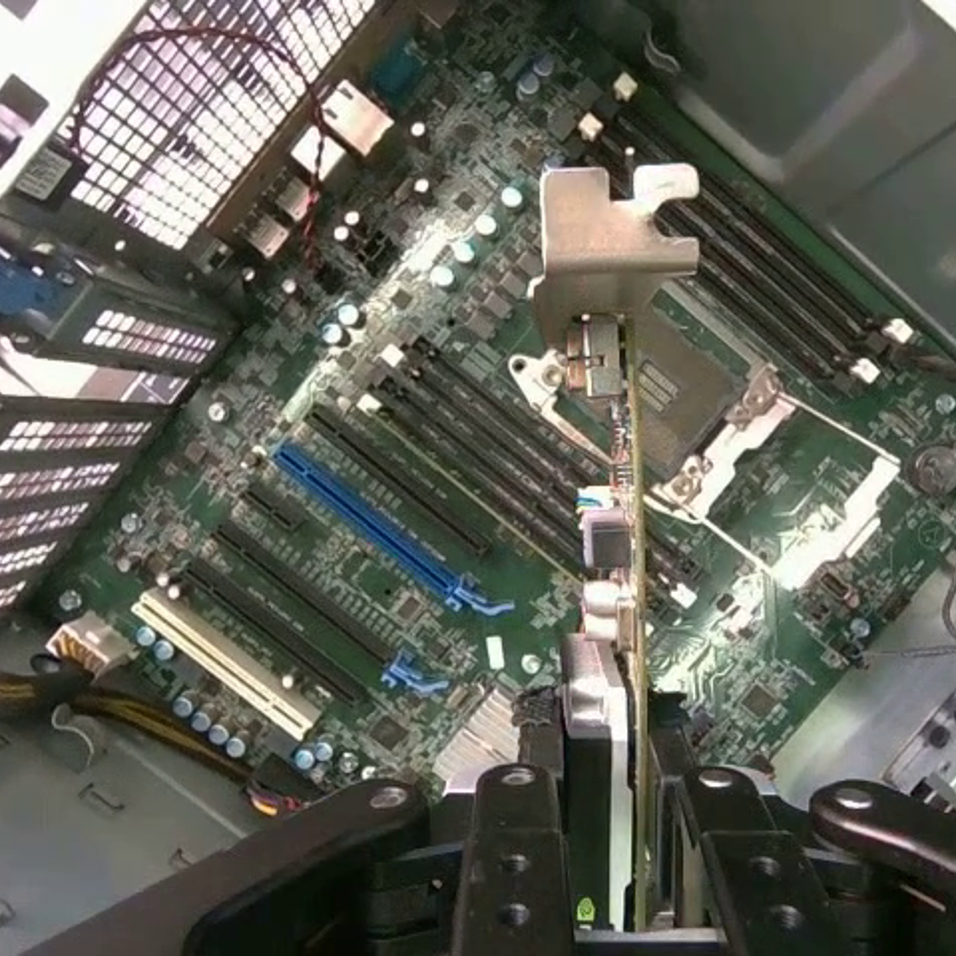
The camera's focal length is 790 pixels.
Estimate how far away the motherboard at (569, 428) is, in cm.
32.5
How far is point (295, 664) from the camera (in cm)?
32.2
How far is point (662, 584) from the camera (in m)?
0.322
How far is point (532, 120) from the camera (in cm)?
31.1
